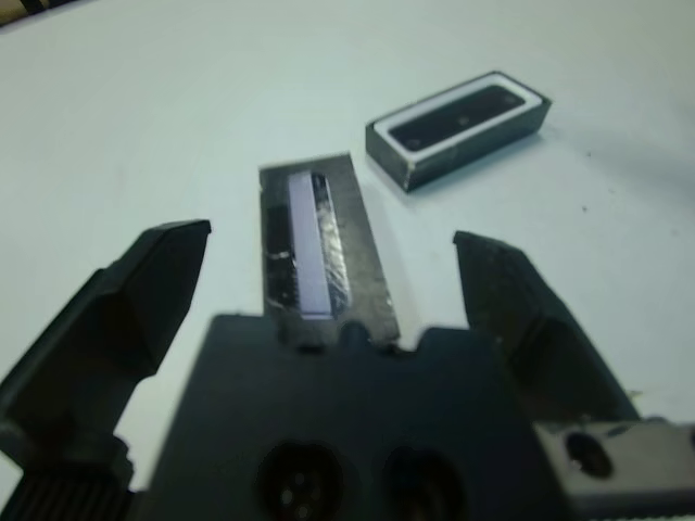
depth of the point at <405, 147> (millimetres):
184
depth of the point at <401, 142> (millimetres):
186
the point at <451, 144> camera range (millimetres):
181
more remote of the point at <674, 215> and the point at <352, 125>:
point at <352, 125>
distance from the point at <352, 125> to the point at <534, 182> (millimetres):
127
